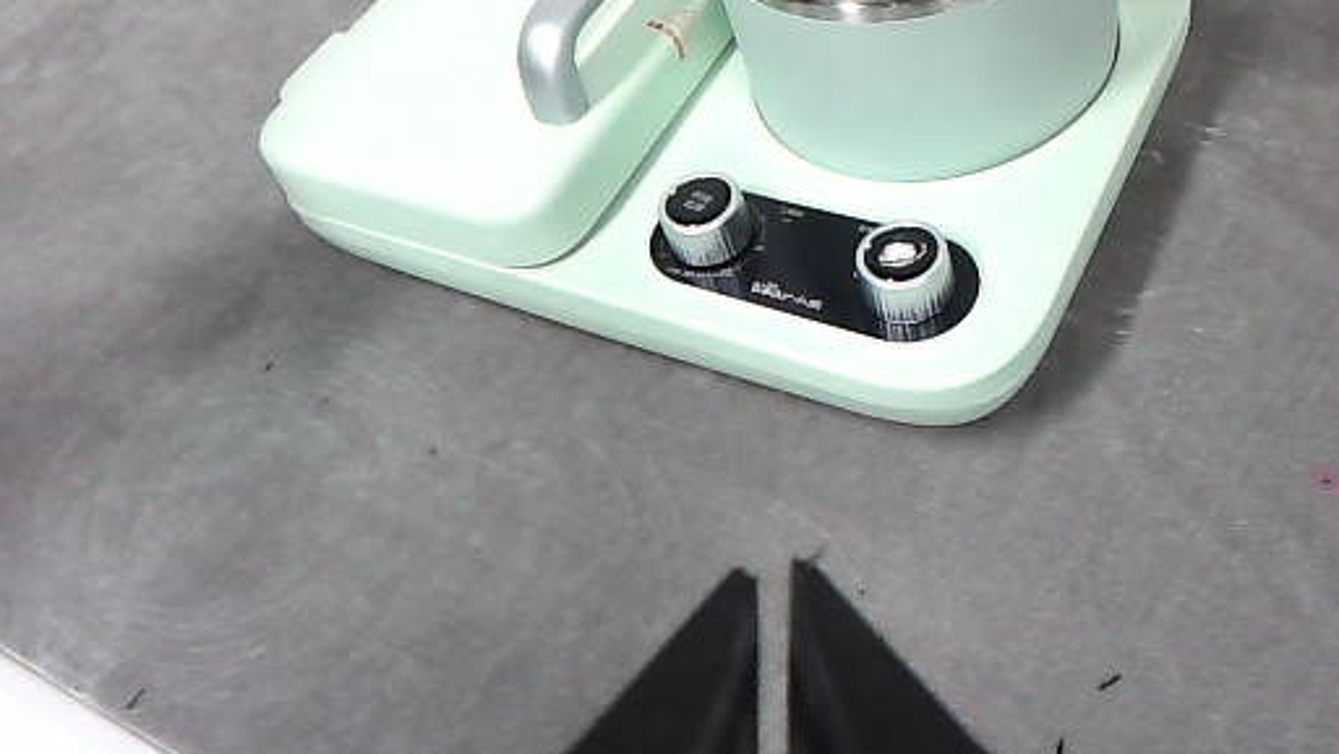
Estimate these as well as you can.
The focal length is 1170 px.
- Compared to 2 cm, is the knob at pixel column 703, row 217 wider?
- Yes.
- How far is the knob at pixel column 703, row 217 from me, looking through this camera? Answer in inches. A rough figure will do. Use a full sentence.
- The range from the camera to the knob at pixel column 703, row 217 is 17 in.
